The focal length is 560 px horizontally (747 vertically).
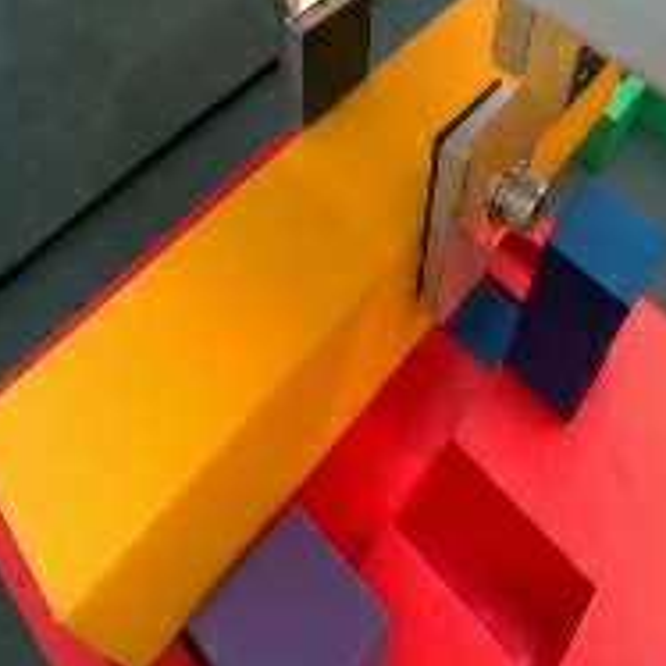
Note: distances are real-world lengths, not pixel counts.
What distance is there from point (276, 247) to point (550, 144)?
0.319ft

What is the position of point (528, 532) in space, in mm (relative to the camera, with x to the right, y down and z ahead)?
(70, 53, 195)

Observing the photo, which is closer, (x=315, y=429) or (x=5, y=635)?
(x=315, y=429)

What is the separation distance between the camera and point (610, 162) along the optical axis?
1.145ft

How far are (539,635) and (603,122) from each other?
23.0 centimetres

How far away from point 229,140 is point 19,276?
13.4 centimetres

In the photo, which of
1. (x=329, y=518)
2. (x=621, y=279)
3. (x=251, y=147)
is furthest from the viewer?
(x=251, y=147)

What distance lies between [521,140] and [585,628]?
128 mm

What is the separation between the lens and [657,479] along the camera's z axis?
7.78 inches

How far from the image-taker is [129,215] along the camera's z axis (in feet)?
1.07

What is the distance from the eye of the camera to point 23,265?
0.31 metres

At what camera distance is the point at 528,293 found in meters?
0.19

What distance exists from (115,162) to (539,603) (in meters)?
0.28

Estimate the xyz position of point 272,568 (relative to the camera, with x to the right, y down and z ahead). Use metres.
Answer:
(-0.013, 0.040, 0.125)

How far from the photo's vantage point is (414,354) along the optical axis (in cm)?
23.2

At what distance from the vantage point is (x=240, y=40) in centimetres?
36.5

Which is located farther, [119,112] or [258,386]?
[119,112]

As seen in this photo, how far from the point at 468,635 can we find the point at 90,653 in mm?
117

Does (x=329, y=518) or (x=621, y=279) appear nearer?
(x=621, y=279)

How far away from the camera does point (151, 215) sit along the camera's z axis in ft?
1.07

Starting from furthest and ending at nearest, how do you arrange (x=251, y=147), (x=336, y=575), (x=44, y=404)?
(x=251, y=147)
(x=336, y=575)
(x=44, y=404)

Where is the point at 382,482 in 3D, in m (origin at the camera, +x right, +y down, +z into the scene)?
(0.019, 0.042, 0.208)

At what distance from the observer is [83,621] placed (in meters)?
0.09
